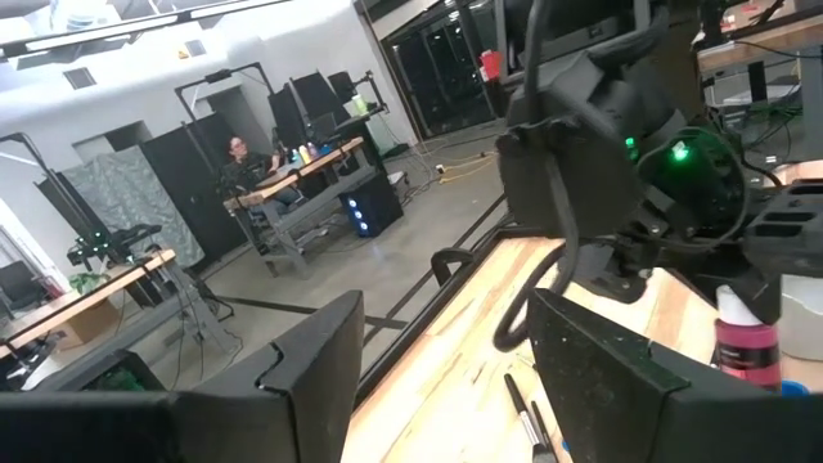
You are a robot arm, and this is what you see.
> For someone looking through this camera's viewfinder, is the white cap at 736,314 on their right or left?
Right
> After giving the photo a quarter turn to the right, is the gripper above or below the red paint bottle at 747,338?
Above
